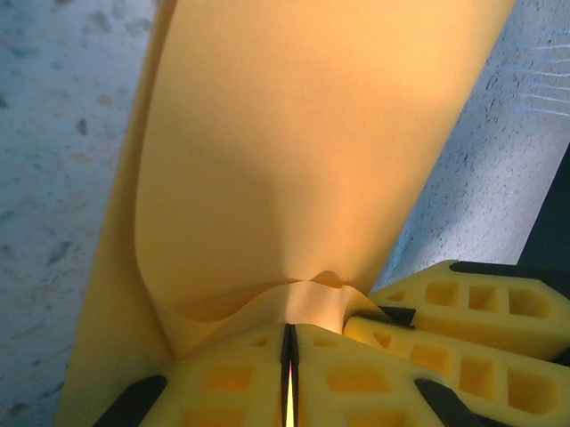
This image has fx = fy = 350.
Looking at this photo, is the spot at pixel column 276, row 363 or the spot at pixel column 403, row 244 farther from where the picture was taken?
A) the spot at pixel column 403, row 244
B) the spot at pixel column 276, row 363
A
From this vantage point, how far off is the spot at pixel column 356, row 79?
A) 0.133 meters
B) 0.224 meters
C) 0.376 meters
D) 0.079 meters
D
Is the distance from the camera to the spot at pixel column 431, row 334 smaller than the distance from the camera to the spot at pixel column 103, row 153?
A) Yes
B) No
B
How far do you reckon the spot at pixel column 431, row 334 is from the paper seen at column 312, row 133?
A) 0.022 meters
B) 0.039 meters
C) 0.070 meters
C
Where along the depth axis is the paper seen at column 312, row 133, counting from the camera?
A) 0.075 meters
B) 0.140 meters
A
Find the real distance, not the image one, between the spot at pixel column 276, row 363 and the spot at pixel column 450, row 379.
A) 0.020 meters
B) 0.081 meters
C) 0.051 meters
D) 0.032 meters
C
The spot at pixel column 450, row 379 is less than 0.22 meters from camera, true?
A) No
B) Yes
B
